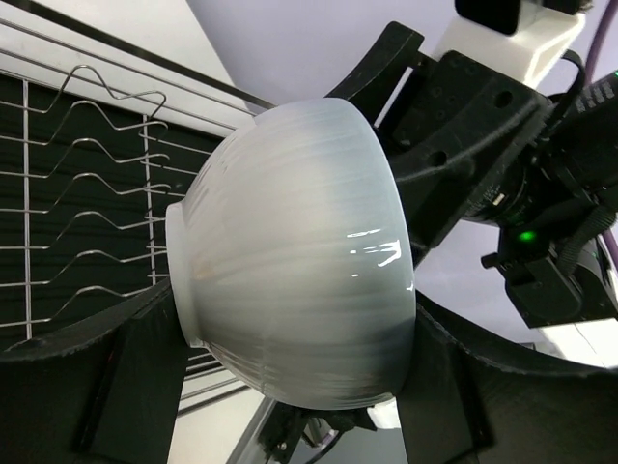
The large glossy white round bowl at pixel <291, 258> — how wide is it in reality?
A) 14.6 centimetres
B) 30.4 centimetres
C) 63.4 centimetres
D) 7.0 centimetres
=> D) 7.0 centimetres
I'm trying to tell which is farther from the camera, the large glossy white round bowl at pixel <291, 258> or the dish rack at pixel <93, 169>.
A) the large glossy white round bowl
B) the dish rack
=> B) the dish rack
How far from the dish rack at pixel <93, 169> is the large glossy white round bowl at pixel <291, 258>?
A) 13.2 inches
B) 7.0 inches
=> A) 13.2 inches
